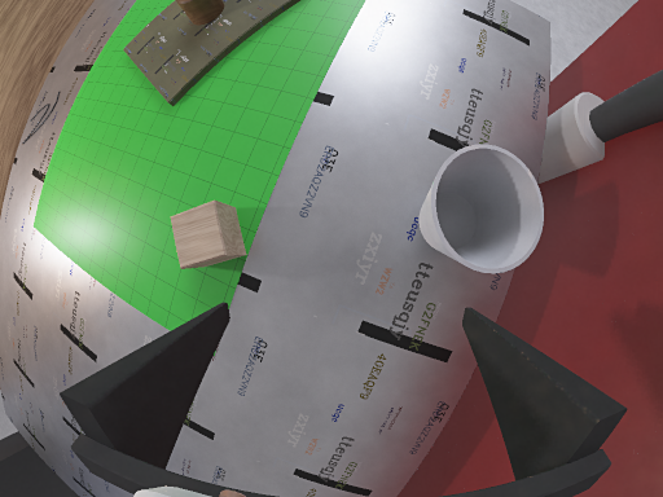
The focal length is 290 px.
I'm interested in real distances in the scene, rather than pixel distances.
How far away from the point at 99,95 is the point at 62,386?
0.46 m

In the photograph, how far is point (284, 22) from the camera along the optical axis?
0.27 m

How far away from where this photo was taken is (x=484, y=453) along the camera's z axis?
0.26 metres

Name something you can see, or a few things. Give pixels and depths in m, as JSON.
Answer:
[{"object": "cylinder", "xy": [201, 9], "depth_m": 0.242}, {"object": "book", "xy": [193, 45], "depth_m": 0.269}, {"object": "cube", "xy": [207, 234], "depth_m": 0.226}, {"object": "cup", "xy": [483, 210], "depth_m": 0.235}]

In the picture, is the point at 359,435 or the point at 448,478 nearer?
the point at 359,435

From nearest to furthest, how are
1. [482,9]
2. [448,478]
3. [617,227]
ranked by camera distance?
[617,227]
[482,9]
[448,478]

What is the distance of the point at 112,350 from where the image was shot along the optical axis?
287mm

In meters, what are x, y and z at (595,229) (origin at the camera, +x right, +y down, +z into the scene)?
(0.279, -0.020, 0.223)

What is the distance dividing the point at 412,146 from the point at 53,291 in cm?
52.0

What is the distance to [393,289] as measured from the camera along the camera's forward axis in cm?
26.1

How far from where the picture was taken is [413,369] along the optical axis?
0.26 meters

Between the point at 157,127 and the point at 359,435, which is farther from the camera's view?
the point at 157,127

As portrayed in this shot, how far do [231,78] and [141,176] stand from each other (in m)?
0.15

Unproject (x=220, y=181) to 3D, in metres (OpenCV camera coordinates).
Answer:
(-0.110, -0.066, 0.274)

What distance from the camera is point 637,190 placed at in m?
0.16

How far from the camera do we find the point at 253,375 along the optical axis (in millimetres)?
270

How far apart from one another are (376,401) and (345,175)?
0.22 meters

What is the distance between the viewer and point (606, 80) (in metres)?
0.21
